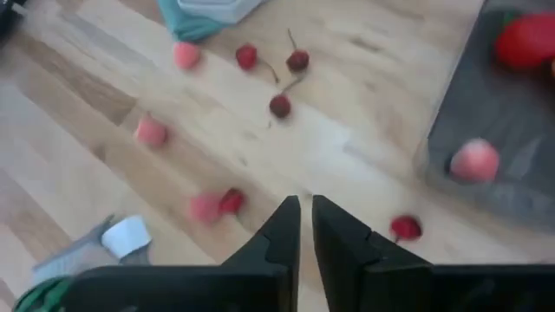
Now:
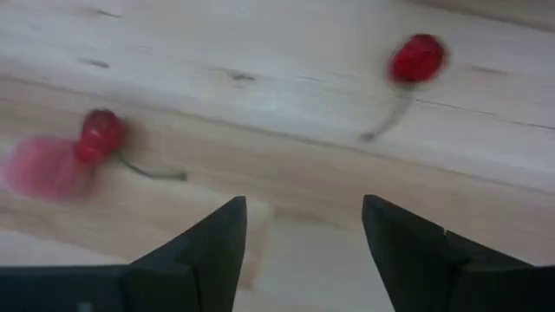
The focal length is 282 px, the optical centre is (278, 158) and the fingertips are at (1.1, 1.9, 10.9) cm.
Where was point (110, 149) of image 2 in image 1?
[233, 209]
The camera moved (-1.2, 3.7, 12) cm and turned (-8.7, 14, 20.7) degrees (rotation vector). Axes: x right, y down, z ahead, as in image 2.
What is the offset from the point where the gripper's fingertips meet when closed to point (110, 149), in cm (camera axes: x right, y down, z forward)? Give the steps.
In image 1: (233, 209)
Lens distortion: small
Corrected for the turn = (233, 209) rotated by (8.7, -14, -20.7) degrees = (176, 194)
Shift in x = 176 - 110 = 66 px
Pixels from centre = 176 - 278 = -102 px
Depth = (focal length × move right - pixels from centre × move ahead) / shift = (282 × (-1.2) - (-102) × 12) / 66 = (-338.4 - (-1224)) / 66 = 885.6 / 66 = 13.4 cm
Right of the camera = (x - centre x) × depth / focal length = (110 - 278) × 13.4 / 282 = -8.0 cm
Down from the camera = (y - centre y) × depth / focal length = (149 - 158) × 13.4 / 282 = -0.4 cm
From the fingertips = (right, down, depth) - fingertips = (-8.0, -0.4, 13.4) - (1.1, 1.9, 10.9) = (-9.1, -2.3, 2.5) cm
Between the fingers? no
